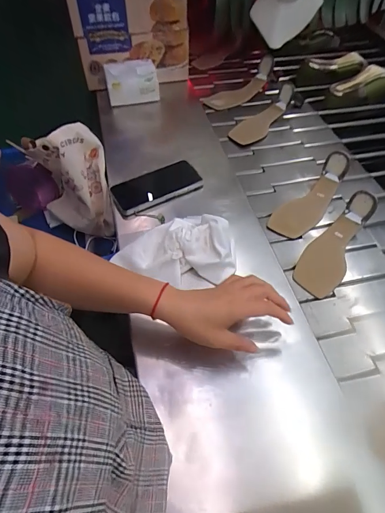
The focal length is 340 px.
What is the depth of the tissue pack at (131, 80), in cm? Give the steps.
Endpoints: (106, 86), (157, 79)
Physical span ~ 12.1 cm
Apparent span = sqrt((157 - 106)**2 + (86 - 79)**2) = 51 px
Depth = focal length * physical span / apparent span = 340 * 12.1 / 51 = 80.7 cm
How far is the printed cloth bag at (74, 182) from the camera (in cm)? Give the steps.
Endpoints: (61, 126), (101, 237)
Physical span ~ 22.7 cm
Apparent span = sqrt((101 - 61)**2 + (237 - 126)**2) = 118 px
Depth = focal length * physical span / apparent span = 340 * 22.7 / 118 = 65.4 cm
